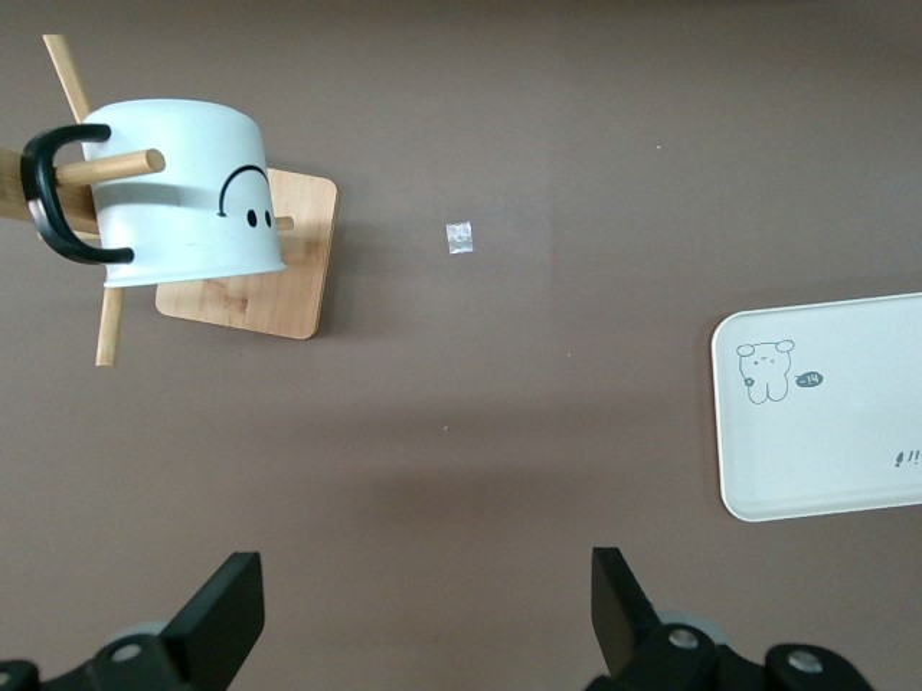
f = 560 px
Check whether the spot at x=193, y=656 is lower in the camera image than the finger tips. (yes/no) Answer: yes
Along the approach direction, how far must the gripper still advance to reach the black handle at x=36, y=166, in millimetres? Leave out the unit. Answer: 85
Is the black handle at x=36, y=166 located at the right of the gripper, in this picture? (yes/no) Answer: no
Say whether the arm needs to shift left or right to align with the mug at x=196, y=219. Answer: left
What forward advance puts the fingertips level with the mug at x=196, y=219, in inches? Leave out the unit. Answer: 4.8
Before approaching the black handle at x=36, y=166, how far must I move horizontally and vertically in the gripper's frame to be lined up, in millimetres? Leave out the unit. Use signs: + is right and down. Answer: [-174, -135]
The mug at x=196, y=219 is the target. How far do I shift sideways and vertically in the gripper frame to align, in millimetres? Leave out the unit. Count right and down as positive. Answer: [-123, -118]
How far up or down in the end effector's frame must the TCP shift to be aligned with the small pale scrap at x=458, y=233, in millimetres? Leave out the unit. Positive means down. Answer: -145
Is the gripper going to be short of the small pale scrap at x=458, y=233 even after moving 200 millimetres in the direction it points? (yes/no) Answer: yes
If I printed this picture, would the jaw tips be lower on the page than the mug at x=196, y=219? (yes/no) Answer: yes
